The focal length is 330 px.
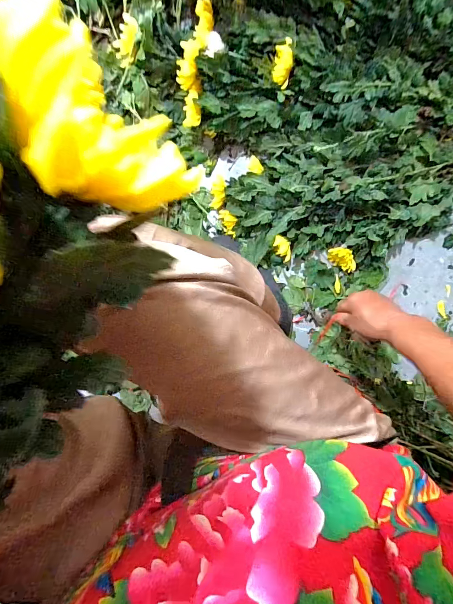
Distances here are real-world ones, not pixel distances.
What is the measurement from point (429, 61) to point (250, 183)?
436 millimetres

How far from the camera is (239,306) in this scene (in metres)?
0.30

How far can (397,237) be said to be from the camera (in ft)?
2.31

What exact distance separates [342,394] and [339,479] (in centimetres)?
13.3

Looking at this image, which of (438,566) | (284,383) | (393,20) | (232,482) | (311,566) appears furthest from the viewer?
(393,20)

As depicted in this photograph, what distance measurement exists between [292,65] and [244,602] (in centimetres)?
74.5

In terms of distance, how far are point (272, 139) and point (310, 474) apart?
65.1 centimetres

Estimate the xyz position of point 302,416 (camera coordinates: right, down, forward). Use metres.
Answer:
(0.071, 0.107, 0.306)

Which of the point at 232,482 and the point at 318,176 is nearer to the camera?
the point at 232,482

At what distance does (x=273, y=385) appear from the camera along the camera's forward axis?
0.29 metres

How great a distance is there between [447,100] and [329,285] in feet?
1.53

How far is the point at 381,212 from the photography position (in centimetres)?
68.9

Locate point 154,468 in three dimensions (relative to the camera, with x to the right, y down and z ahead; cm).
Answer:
(-8.0, 18.5, 36.3)

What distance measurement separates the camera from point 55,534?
265mm

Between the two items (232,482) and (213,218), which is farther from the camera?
(213,218)

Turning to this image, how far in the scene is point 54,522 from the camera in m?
0.27

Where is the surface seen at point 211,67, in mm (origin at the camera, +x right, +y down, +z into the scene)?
(-26, -425, 594)

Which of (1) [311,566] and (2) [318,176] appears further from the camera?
(2) [318,176]

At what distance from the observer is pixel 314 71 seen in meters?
0.61

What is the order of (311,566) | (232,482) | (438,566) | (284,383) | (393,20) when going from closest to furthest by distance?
(438,566) → (311,566) → (232,482) → (284,383) → (393,20)

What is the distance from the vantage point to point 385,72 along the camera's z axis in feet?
2.12

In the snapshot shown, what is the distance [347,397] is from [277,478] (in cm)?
16.5

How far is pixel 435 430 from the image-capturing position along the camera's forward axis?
68.3 centimetres
